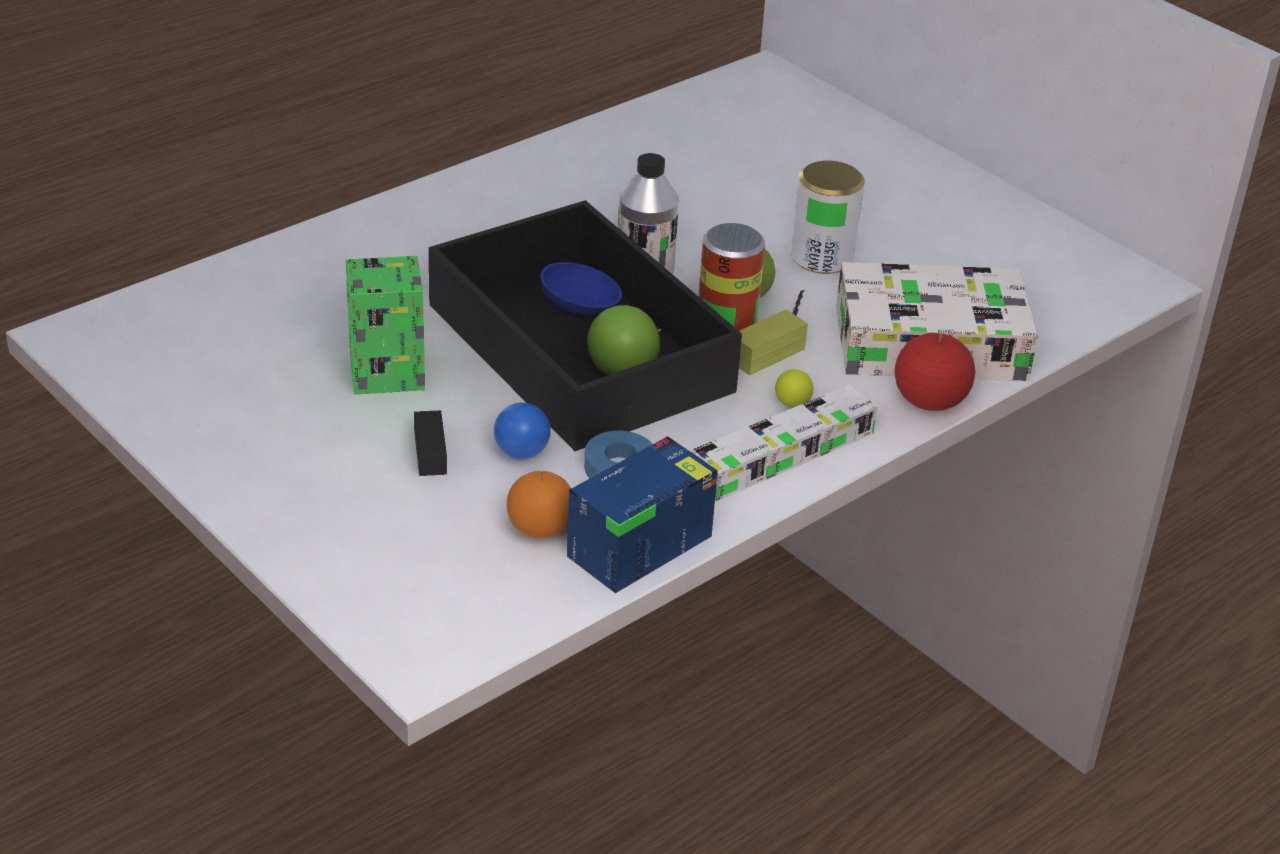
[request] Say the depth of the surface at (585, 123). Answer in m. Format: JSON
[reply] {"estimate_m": 2.58}
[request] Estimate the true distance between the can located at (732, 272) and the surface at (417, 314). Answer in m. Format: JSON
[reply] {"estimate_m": 0.33}
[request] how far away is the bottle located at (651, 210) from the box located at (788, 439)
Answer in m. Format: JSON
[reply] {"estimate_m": 0.34}
